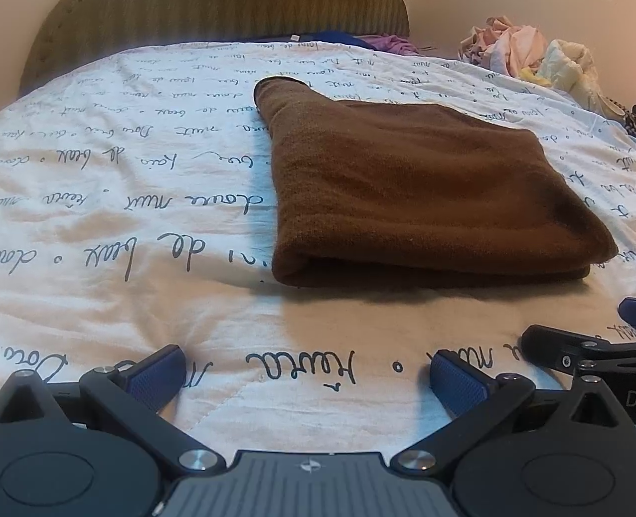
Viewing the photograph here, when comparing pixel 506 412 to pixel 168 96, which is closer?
pixel 506 412

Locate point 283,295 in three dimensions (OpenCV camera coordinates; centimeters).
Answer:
(-1.5, 1.7, 16.9)

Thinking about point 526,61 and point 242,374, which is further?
point 526,61

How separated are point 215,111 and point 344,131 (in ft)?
0.714

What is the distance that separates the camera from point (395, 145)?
226mm

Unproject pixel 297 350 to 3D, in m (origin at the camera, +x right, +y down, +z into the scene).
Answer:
(-0.008, 0.037, 0.148)

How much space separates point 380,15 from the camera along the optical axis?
174.9cm

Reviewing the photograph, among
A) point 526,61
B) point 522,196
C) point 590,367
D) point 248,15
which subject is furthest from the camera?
point 248,15

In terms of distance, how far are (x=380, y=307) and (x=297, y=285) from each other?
1.56 inches

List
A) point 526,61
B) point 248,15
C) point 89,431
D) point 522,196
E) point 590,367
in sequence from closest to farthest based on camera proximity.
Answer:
point 89,431 → point 590,367 → point 522,196 → point 526,61 → point 248,15

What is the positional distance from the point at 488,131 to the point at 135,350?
0.293 m

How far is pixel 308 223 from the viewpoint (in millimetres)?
163

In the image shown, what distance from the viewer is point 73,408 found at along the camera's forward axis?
0.077m

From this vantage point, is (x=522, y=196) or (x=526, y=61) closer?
(x=522, y=196)

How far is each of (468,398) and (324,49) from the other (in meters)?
0.687

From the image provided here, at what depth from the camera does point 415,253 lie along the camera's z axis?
168mm

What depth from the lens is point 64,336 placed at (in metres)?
0.134

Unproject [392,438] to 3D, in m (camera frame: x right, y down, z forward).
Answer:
(0.027, 0.064, 0.121)

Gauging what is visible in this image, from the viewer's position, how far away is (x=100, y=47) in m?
0.811

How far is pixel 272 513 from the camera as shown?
4.7cm

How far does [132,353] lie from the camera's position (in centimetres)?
13.6

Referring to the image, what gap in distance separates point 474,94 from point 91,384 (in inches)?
26.52

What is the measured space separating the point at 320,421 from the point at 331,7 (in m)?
1.807
